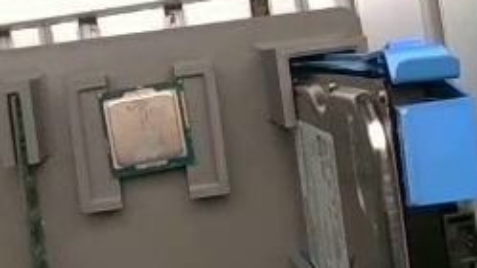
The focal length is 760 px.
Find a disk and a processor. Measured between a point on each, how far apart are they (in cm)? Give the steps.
Disk: at (353, 186), depth ≈ 22.6 cm
Processor: at (146, 129), depth ≈ 32.8 cm
Offset across the image ≈ 6.9 cm
Depth offset = 32.8 - 22.6 = 10.2 cm
Distance = √(offset across the image² + depth offset²) = √(6.9² + 10.2²) = 12.3 cm
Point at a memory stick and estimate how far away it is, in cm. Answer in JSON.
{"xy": [37, 244], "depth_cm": 32.0}
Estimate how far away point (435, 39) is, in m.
0.356
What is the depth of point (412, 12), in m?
0.355
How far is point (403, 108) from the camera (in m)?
0.192
